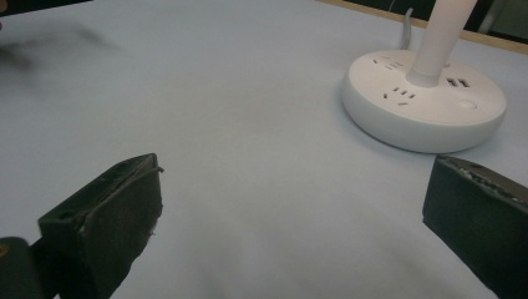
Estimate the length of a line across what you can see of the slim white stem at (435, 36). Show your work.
Physical size ≈ 2.2 cm
Edges: (425, 32), (454, 46)
Size in the image = √((454 − 425)² + (46 − 32)²) = 32 px
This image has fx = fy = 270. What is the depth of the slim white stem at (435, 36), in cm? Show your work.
Depth = focal length × physical size ÷ size in the image = 270 × 2.2 ÷ 32 = 18.6 cm
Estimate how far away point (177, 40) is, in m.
0.34
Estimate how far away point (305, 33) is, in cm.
35.7
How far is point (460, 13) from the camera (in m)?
0.17
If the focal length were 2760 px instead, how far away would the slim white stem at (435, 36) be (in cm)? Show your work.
Depth = focal length × physical size ÷ size in the image = 2760 × 2.2 ÷ 32 = 189.8 cm
